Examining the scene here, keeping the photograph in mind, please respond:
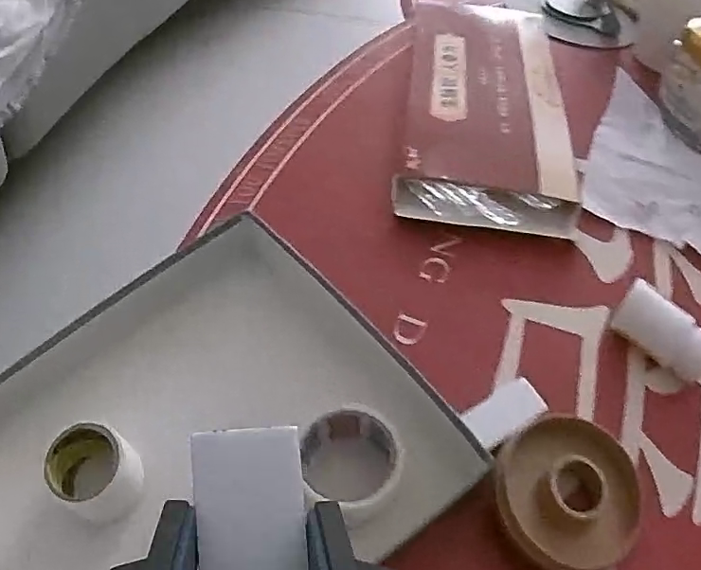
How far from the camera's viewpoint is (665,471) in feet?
0.93

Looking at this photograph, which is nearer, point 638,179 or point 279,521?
point 279,521

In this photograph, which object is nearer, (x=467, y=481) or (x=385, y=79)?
(x=467, y=481)

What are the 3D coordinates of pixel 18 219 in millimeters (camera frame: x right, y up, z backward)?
(-666, 154, -1052)

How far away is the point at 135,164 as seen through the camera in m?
1.13

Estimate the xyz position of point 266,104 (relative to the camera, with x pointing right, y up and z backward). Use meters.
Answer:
(-0.170, 0.395, -1.224)

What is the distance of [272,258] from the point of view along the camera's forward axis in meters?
0.35

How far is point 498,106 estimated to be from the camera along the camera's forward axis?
1.416 ft

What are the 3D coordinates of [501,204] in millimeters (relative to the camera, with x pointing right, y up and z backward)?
(98, 53, -367)

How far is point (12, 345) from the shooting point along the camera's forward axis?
0.88 m

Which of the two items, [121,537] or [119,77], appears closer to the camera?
[121,537]

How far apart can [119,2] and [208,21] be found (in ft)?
1.64

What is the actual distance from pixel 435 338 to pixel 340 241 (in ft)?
0.30

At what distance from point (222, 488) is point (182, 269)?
253mm

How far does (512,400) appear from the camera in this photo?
302 mm

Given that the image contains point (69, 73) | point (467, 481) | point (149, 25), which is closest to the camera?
point (467, 481)

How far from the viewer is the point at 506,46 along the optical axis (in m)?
0.49

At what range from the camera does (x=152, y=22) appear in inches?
46.14

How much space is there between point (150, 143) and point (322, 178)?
0.87 m

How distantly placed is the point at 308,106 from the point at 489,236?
0.637 feet

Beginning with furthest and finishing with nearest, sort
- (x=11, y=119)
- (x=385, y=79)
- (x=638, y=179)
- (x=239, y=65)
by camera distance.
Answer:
1. (x=239, y=65)
2. (x=11, y=119)
3. (x=385, y=79)
4. (x=638, y=179)

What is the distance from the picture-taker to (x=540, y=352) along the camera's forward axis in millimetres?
330

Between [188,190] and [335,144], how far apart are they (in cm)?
69.7
